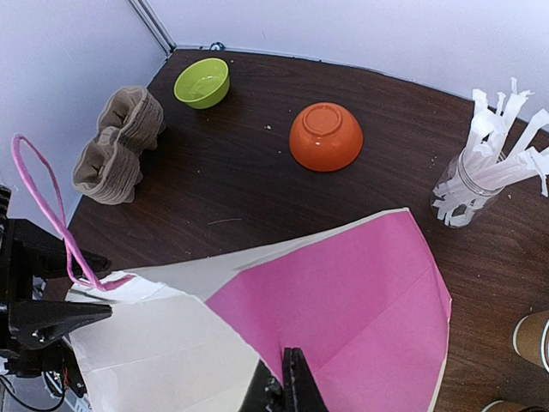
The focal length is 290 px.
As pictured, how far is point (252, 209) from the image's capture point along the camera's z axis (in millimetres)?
441

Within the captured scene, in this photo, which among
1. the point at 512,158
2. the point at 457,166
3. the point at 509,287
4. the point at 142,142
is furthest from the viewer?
the point at 142,142

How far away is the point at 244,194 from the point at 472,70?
435 mm

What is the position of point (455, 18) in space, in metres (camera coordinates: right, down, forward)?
(0.257, -0.270, 0.311)

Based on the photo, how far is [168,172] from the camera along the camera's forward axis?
19.91 inches

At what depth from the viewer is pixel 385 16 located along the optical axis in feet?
1.227

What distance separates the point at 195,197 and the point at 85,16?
48.4 centimetres

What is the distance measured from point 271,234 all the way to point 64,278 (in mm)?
462

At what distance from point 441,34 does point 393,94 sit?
13.9cm

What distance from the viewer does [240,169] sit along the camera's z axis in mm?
470

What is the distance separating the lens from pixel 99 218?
51.4cm

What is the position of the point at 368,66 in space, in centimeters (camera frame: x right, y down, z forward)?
(16.9, -25.9, 49.1)

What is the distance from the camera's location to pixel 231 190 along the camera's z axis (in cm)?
46.1

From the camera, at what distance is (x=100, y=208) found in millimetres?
521

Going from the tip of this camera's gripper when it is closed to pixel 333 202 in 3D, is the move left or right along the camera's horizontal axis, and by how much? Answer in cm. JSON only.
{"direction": "right", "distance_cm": 7.7}

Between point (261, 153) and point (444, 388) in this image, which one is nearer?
point (444, 388)

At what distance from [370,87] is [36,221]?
751 mm

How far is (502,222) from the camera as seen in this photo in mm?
342

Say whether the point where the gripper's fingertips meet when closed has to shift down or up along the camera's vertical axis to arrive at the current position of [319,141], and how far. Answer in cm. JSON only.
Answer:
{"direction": "up", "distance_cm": 14.3}

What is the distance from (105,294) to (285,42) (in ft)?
1.795

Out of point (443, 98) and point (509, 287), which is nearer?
point (509, 287)

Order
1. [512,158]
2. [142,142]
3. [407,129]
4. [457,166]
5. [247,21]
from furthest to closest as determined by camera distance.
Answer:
1. [247,21]
2. [142,142]
3. [407,129]
4. [457,166]
5. [512,158]

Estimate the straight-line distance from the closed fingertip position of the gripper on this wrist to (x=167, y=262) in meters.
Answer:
0.397

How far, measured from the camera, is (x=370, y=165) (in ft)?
1.386

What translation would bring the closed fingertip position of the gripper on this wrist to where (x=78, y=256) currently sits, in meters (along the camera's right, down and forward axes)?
(-0.140, -0.018, 0.074)

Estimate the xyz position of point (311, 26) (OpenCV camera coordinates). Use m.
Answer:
(0.061, -0.324, 0.463)

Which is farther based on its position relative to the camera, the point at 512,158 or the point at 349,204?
the point at 349,204
